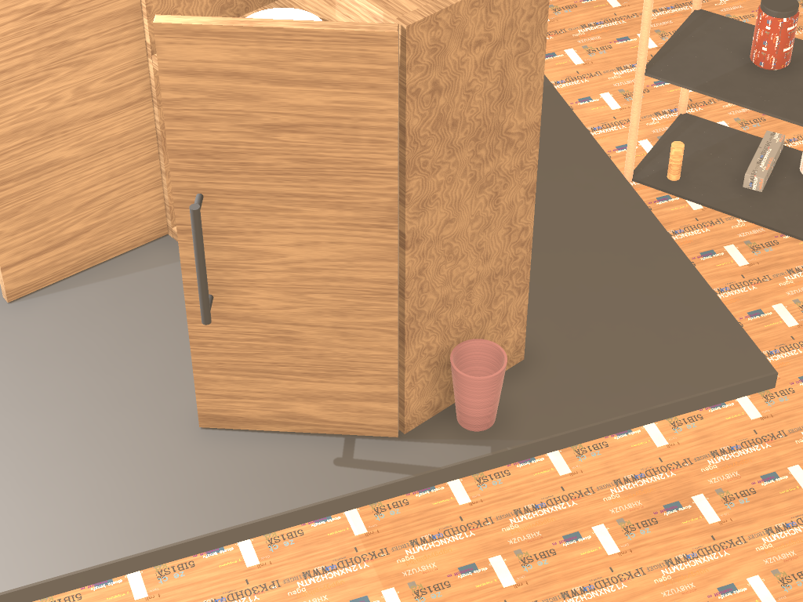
the depth at the cup at x=477, y=382, in centimetres? 194
the depth at the surface at x=147, y=198, in centimetres? 222
the depth at the surface at x=255, y=193, in centimetres? 177
the depth at the surface at x=567, y=446, in centimetres? 203
the depth at the surface at x=732, y=496, in centimetres? 301
the depth at the surface at x=482, y=190, in centimetres? 185
Along the viewing direction, how far away is the surface at x=771, y=529, in centimetres? 295
